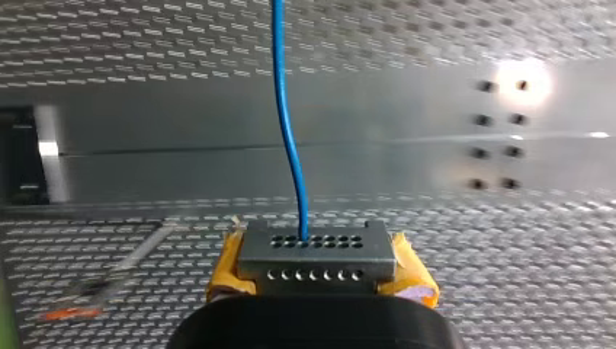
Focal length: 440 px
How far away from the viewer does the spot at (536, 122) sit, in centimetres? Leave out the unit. 39.4
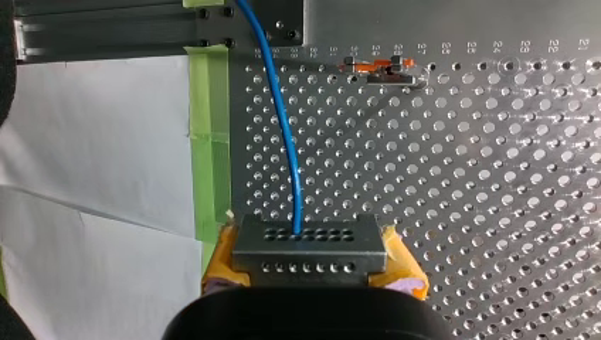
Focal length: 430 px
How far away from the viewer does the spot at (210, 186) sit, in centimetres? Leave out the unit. 47.9
